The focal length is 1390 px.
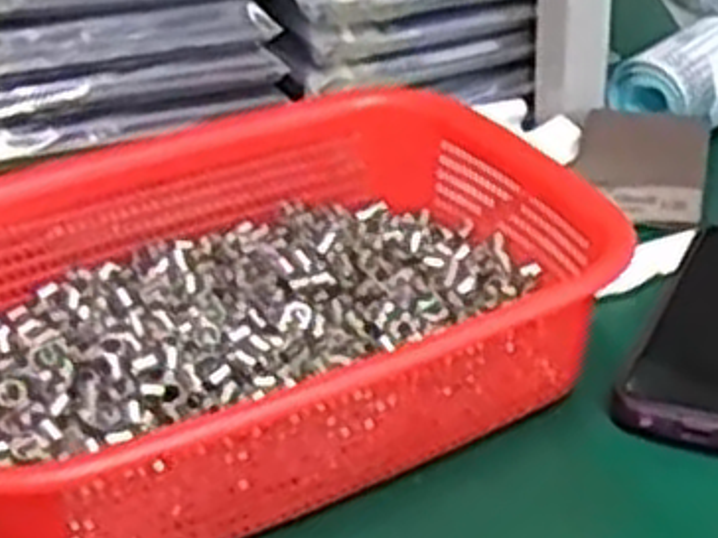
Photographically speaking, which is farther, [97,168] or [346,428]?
[97,168]

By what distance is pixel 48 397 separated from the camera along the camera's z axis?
53.4cm

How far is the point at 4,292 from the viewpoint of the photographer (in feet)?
2.049

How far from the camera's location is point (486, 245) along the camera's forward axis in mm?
637

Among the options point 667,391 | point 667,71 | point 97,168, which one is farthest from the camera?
point 667,71

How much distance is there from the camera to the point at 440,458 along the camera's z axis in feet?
1.807

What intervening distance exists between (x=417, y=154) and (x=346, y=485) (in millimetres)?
208

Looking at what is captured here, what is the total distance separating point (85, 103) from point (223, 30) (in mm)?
79

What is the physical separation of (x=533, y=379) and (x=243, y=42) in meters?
0.277

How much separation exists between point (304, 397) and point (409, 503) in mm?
78

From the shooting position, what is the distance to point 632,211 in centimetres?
70.2

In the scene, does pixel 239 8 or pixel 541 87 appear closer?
pixel 239 8

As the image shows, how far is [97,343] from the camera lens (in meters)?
0.548

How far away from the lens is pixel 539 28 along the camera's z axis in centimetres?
79.3

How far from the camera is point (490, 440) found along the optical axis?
0.560 meters

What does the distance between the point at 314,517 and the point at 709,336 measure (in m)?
0.188

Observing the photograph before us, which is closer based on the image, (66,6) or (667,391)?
(667,391)

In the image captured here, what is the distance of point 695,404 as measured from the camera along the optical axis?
0.557 meters

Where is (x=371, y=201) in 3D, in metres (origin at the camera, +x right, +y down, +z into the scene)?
(0.007, -0.033, 0.694)

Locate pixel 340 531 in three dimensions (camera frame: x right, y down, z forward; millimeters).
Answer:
(-6, 97, 522)

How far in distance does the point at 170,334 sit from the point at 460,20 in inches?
11.48

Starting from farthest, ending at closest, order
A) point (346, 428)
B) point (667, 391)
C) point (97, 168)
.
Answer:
point (97, 168)
point (667, 391)
point (346, 428)

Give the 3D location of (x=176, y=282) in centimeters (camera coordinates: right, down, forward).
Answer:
(-7.8, 0.6, 61.8)
